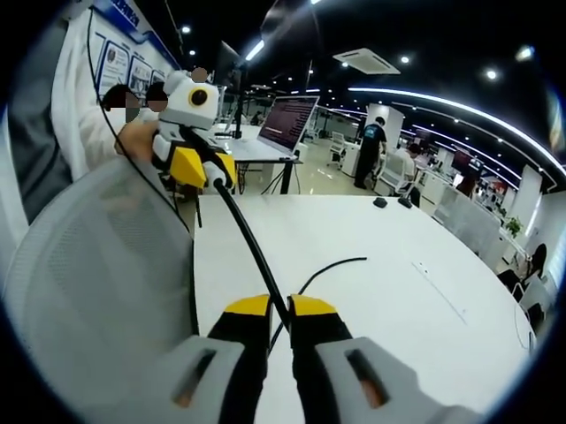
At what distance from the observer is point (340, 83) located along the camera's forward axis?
14.076ft

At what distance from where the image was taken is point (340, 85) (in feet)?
14.362

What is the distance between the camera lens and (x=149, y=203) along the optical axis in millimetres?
270

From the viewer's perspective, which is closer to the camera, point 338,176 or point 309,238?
point 309,238

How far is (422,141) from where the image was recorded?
2.514 metres

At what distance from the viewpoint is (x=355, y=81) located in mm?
3915

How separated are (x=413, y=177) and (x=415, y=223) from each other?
6.851 ft

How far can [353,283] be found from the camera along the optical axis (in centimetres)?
37.1

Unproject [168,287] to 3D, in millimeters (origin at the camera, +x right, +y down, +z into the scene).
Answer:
(-191, 123, 251)

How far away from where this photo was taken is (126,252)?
7.31 inches

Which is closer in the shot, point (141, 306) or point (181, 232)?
point (141, 306)

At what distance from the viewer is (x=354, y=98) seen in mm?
4927

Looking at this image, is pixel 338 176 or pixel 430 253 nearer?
pixel 430 253

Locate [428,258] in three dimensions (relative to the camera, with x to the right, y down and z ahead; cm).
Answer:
(50.9, 15.7, 49.4)

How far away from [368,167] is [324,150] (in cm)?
218.1

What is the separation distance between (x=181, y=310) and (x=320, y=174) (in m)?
3.870

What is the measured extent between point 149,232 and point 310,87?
6259 mm
